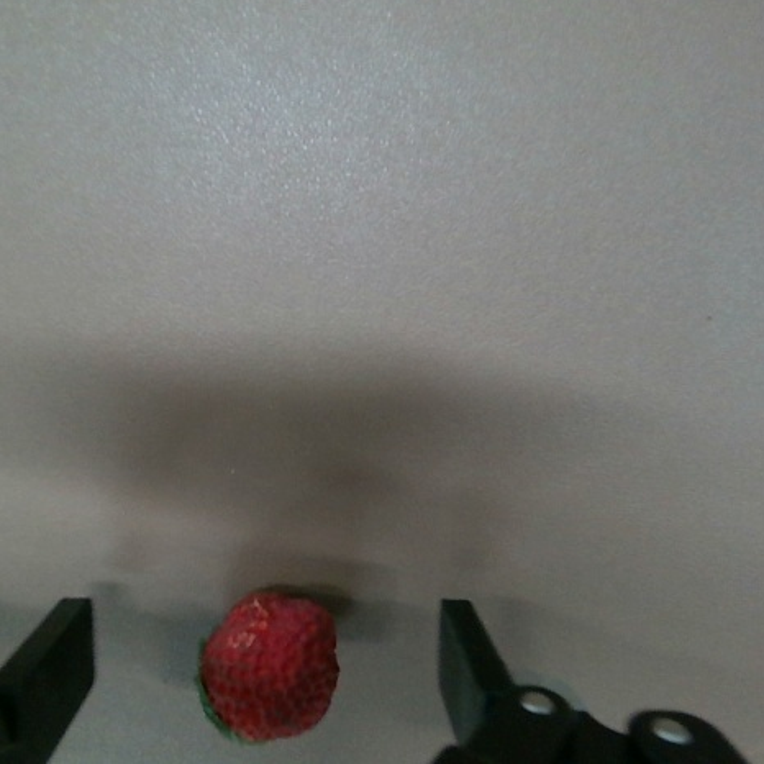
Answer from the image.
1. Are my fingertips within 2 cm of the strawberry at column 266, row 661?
No.
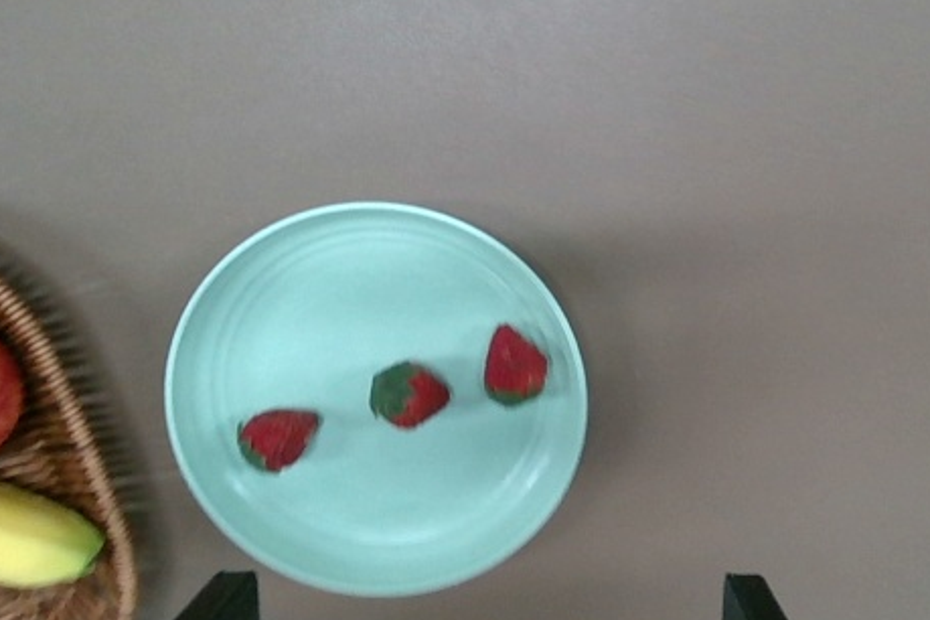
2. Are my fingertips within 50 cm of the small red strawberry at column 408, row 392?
Yes.
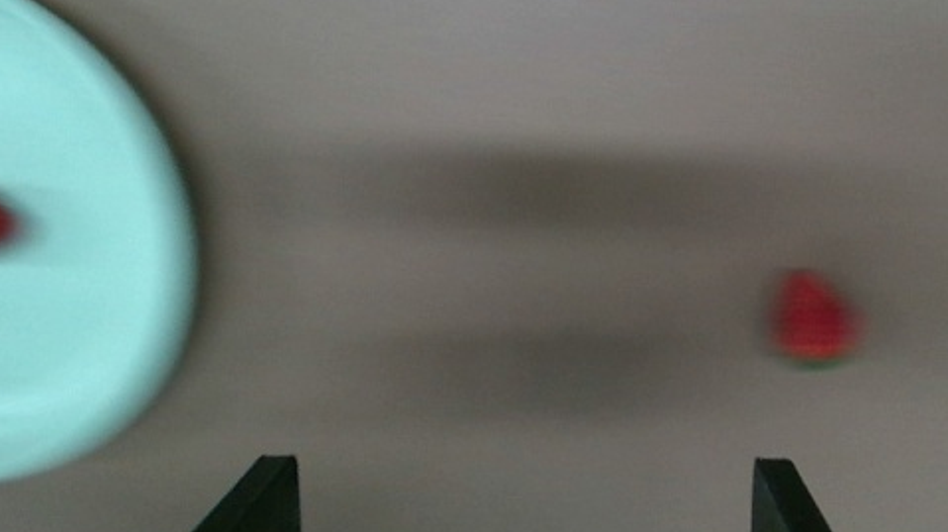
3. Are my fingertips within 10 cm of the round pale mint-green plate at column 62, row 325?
No.
